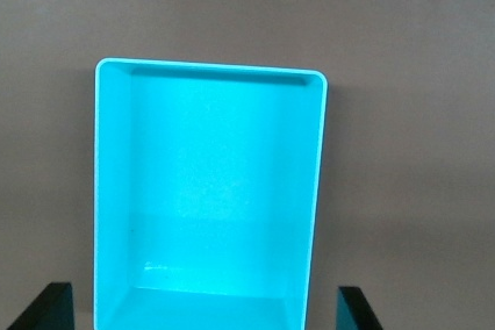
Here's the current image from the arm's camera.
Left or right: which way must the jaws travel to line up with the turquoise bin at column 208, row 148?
left
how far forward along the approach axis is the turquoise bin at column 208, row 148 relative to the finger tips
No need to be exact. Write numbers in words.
forty-one centimetres
